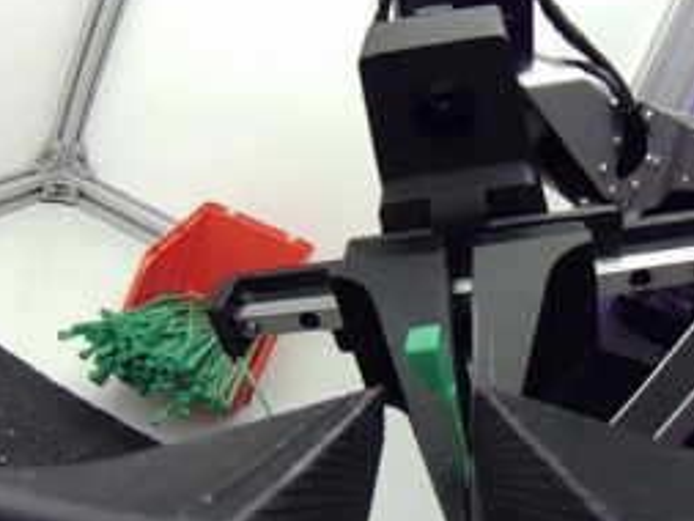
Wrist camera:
Less than 400 mm between the lens and pixel (308, 250)? No.
From the camera's viewpoint, is pixel (165, 100) closer in than pixel (286, 473)? No.
Which is closest to the camera between pixel (250, 286) and pixel (80, 207)? Pixel (250, 286), I think.
Determine whether pixel (105, 415) or pixel (261, 171) is closer to the camera. Pixel (105, 415), I think.
